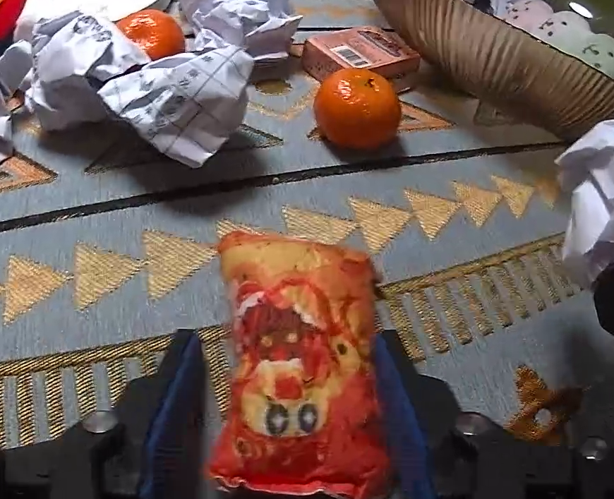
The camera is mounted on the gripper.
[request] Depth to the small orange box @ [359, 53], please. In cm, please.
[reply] Roughly 21.3 cm.
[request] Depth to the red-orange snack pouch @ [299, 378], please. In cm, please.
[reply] Roughly 10.6 cm.
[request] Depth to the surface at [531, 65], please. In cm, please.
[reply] Roughly 16.0 cm.
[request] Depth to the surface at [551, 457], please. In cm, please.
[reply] Roughly 7.2 cm.
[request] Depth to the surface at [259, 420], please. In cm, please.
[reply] Roughly 9.9 cm.
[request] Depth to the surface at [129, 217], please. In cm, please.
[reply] Roughly 15.4 cm.
